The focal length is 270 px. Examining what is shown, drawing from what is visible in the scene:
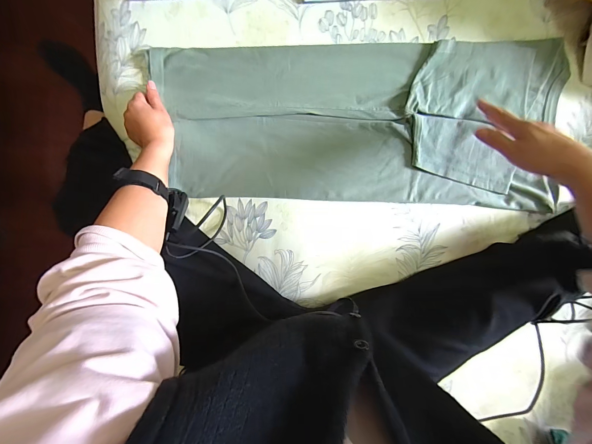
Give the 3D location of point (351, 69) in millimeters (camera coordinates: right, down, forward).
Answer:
(103, -281, 495)

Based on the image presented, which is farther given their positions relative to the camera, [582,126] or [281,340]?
[582,126]

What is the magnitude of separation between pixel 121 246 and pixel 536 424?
2.706 ft

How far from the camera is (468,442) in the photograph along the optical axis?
0.237 meters

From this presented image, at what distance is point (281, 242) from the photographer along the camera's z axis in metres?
0.514

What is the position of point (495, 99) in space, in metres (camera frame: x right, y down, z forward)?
(0.364, -0.224, 0.489)

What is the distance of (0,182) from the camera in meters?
1.186

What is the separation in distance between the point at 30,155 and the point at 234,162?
4.622 ft

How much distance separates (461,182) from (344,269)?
27.4 centimetres

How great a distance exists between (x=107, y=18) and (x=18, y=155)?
1.188 metres

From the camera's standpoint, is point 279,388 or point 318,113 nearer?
point 279,388

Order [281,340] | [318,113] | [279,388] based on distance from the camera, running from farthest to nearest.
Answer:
[318,113]
[281,340]
[279,388]

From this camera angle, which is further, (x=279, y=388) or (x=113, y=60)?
(x=113, y=60)

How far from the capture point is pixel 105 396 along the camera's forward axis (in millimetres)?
160

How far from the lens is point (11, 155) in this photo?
3.984 ft

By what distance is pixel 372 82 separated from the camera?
497 mm

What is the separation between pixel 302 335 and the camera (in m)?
0.285

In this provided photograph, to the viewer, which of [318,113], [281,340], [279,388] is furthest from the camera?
[318,113]

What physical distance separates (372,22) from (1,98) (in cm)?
157.3

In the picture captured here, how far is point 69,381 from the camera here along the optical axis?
0.161 meters

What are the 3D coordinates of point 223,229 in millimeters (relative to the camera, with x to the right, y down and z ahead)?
(-137, 15, 509)

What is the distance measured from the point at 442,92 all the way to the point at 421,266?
12.96 inches

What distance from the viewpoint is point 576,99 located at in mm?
513
